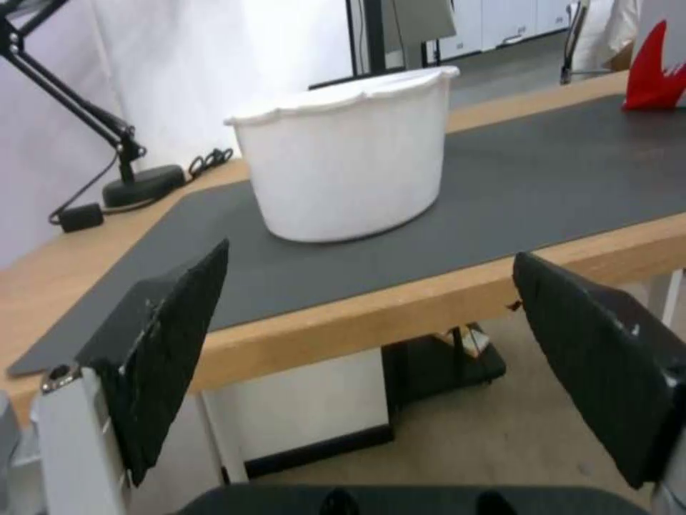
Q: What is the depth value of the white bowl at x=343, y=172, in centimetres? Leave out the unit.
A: 28.4
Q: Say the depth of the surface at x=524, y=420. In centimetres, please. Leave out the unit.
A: 113.7
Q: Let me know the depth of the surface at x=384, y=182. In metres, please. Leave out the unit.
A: 0.298
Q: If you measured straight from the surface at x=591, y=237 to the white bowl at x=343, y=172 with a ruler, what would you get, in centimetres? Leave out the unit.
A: 19.0
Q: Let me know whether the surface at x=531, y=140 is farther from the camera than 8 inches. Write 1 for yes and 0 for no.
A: 1
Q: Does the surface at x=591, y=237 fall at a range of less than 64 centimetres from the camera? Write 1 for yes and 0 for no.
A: 1
